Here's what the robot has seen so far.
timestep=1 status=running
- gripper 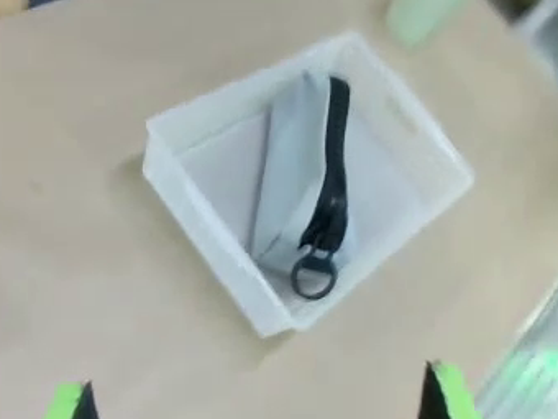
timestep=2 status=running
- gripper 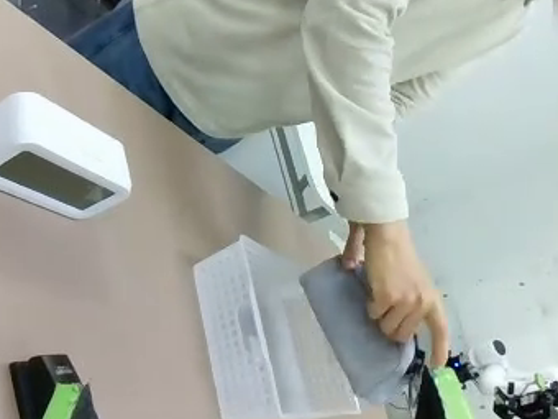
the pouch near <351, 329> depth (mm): 686
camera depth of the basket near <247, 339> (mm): 628
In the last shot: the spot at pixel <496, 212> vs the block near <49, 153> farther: spot at pixel <496, 212>
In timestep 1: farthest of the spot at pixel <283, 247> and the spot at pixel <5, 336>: spot at pixel <283, 247>
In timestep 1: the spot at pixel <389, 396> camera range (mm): 553
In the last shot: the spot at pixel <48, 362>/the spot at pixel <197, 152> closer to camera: spot at pixel <48, 362>
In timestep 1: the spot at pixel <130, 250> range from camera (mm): 504
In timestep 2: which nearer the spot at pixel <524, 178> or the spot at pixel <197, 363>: spot at pixel <197, 363>
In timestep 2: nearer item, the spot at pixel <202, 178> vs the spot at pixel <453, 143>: spot at pixel <202, 178>
